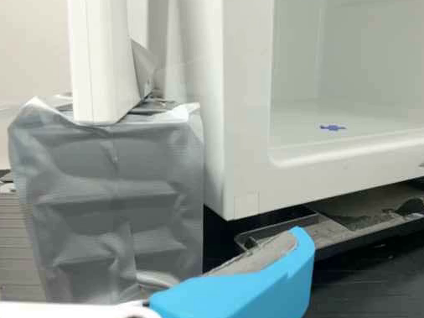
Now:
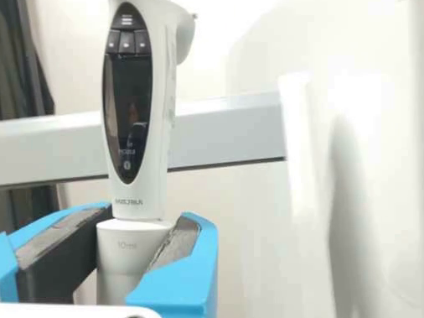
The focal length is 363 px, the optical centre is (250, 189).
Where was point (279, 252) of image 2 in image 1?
out of view
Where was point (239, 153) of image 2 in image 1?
out of view
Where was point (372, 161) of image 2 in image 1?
out of view
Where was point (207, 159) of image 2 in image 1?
out of view
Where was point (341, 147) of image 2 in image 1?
out of view
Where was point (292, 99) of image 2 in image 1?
out of view
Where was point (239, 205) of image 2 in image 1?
out of view
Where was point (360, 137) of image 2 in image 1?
out of view
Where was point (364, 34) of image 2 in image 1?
out of view
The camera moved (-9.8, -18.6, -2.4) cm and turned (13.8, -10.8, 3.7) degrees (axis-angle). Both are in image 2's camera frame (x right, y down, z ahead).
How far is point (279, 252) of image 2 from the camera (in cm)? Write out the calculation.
Same point in image 1: out of view, so can't triangulate
Depth by eye ≈ 41.2 cm
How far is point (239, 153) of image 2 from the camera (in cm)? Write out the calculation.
Same point in image 1: out of view, so can't triangulate
Depth by eye ≈ 26.5 cm
